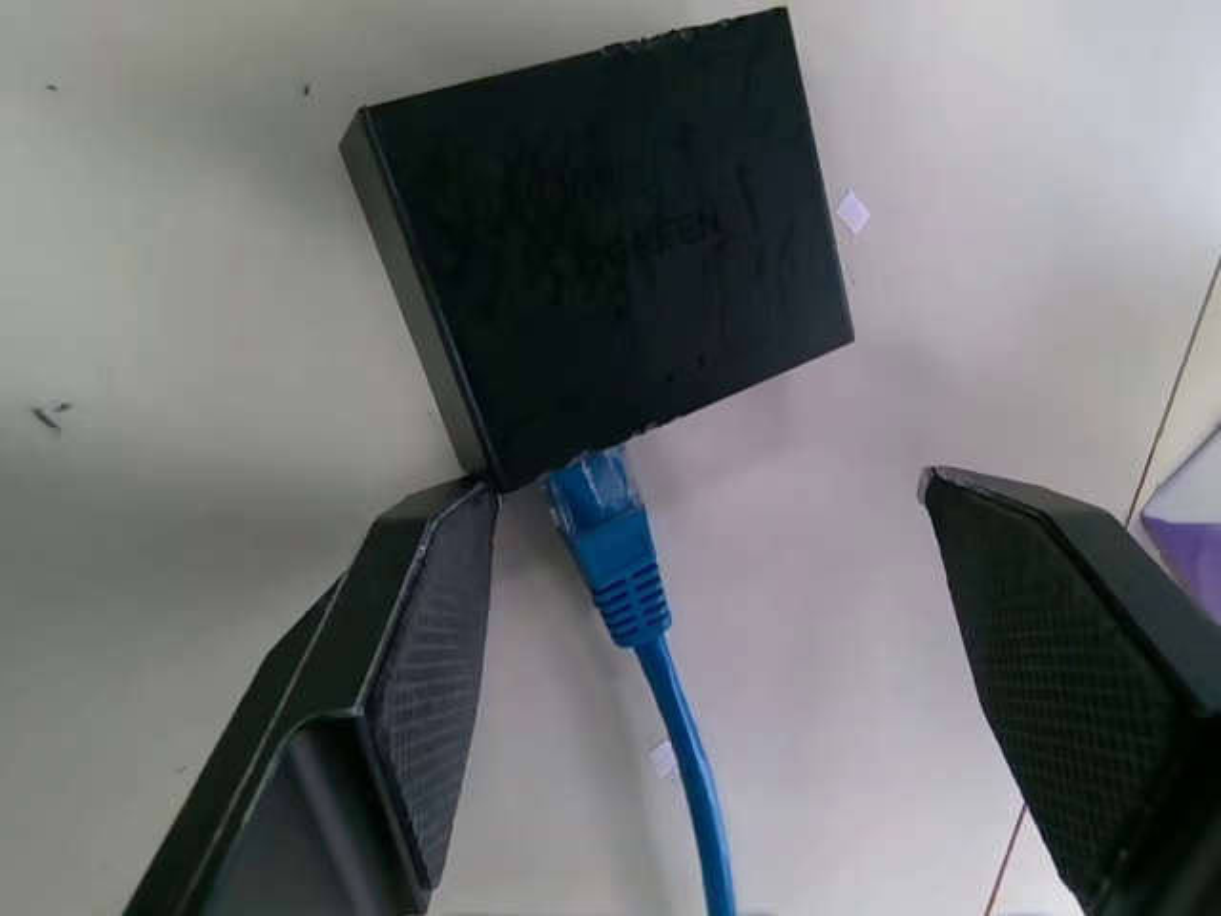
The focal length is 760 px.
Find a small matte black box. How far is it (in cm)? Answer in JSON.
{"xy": [603, 237], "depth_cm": 9.3}
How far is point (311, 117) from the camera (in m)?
0.093
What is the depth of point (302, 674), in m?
0.060
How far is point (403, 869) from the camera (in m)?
0.065
